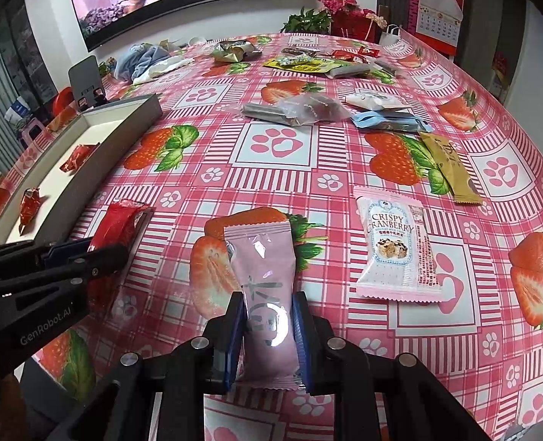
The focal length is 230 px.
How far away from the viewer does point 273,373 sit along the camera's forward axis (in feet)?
0.301

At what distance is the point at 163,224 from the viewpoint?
167 millimetres

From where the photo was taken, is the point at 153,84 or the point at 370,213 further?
the point at 153,84

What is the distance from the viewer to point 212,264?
0.474 feet

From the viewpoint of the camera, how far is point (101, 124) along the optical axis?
31.1cm

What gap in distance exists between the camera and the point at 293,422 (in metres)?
0.086

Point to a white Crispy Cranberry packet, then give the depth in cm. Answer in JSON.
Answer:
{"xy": [396, 252], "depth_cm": 12.0}

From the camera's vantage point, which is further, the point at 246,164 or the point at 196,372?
the point at 246,164

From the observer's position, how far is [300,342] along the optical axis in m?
0.083

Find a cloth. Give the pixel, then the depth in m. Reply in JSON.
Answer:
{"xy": [145, 64], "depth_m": 0.418}

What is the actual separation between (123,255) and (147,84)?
0.436 metres

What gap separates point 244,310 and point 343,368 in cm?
5.7

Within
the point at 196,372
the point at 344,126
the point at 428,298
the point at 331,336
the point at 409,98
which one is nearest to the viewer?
the point at 196,372

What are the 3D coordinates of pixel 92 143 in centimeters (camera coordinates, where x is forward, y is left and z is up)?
(27.2, 27.5, 12.6)

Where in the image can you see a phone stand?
(86,81)

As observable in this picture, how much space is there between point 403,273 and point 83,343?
0.720 feet

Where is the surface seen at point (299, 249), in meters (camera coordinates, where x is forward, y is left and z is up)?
(0.146, -0.017, -0.018)

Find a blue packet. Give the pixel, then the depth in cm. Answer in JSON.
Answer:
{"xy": [388, 121], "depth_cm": 20.4}

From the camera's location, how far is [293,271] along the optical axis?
4.89 inches

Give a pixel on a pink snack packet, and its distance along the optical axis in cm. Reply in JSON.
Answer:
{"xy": [263, 267], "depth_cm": 12.2}

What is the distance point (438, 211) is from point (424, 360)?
0.381ft

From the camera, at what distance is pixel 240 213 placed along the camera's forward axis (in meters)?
0.166

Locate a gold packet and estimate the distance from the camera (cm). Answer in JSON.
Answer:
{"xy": [449, 167], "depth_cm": 16.5}
